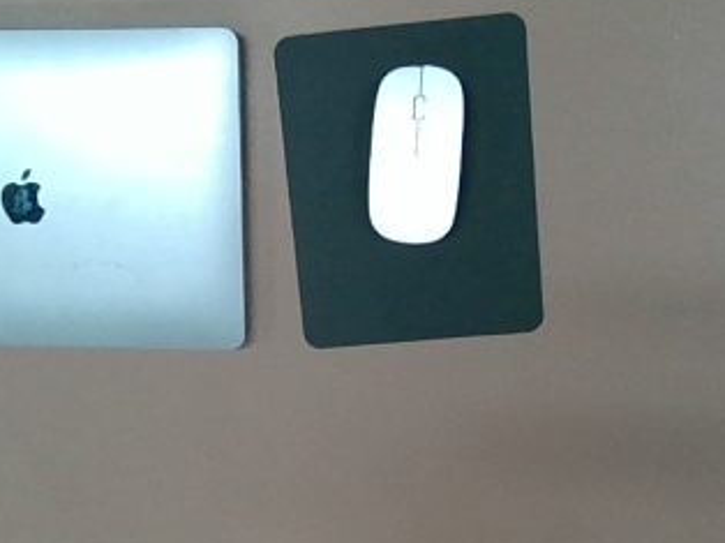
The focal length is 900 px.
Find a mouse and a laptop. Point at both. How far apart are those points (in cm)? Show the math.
Mouse: at (421, 155), depth ~ 58.3 cm
Laptop: at (24, 188), depth ~ 60.5 cm
Offset across the image ~ 26.9 cm
Depth offset = 60.5 - 58.3 = 2.2 cm
Total distance = sqrt(offset across the image**2 + depth offset**2) = sqrt(26.9**2 + 2.2**2) = 27.0 cm
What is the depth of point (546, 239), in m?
0.601
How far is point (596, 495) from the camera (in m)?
0.635
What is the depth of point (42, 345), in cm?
62.9
